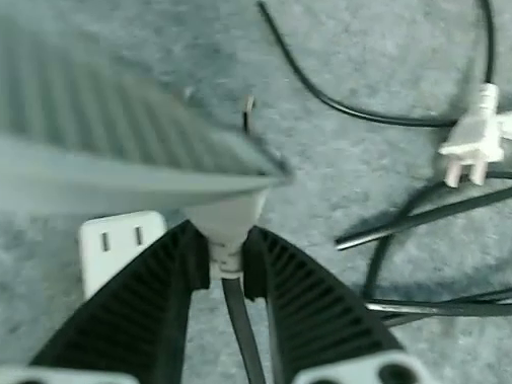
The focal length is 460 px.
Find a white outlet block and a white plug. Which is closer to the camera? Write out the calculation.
White outlet block: pixel (112, 239), depth ≈ 16.7 cm
White plug: pixel (471, 145), depth ≈ 19.7 cm
Comparison: 16.7 < 19.7
Closer to the camera: white outlet block
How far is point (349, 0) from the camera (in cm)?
23.5
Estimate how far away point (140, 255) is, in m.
0.106
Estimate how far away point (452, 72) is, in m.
0.234
